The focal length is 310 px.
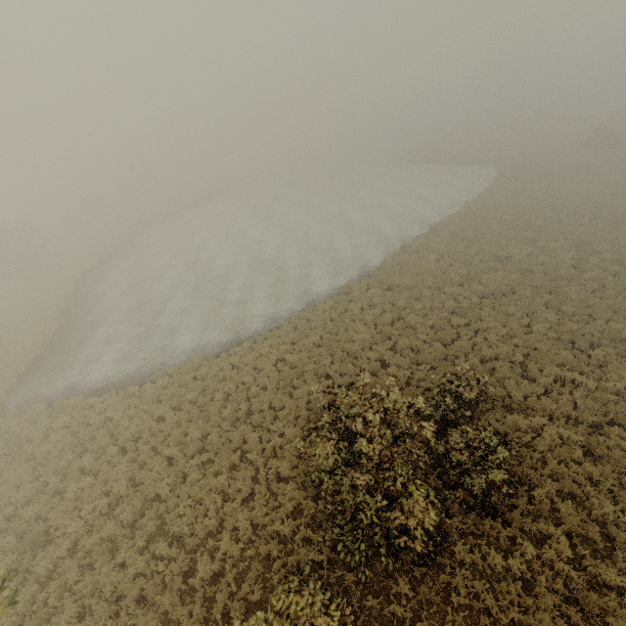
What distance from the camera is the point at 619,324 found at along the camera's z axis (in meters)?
14.2

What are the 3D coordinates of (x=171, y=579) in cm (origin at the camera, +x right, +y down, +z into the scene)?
(-422, 795, 934)

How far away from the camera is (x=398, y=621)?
7938mm

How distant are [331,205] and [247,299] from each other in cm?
2216

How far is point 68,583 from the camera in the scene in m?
9.53

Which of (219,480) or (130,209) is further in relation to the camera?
(130,209)

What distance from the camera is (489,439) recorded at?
30.1ft

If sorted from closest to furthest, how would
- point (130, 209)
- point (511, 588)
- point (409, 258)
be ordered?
1. point (511, 588)
2. point (409, 258)
3. point (130, 209)

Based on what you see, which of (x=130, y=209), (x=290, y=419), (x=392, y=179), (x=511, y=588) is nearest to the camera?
(x=511, y=588)

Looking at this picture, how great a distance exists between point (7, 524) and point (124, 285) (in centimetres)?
2054

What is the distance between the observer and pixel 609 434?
1073cm

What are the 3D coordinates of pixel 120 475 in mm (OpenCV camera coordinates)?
(-7412, 6280, 12070)

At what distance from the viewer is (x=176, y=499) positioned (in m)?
11.2

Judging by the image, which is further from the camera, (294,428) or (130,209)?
(130,209)

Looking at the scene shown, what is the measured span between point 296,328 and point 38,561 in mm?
13758

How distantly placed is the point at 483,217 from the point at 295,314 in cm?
1972

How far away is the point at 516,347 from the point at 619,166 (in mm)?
32786

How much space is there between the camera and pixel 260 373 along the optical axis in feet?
52.8

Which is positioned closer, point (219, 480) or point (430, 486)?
point (430, 486)
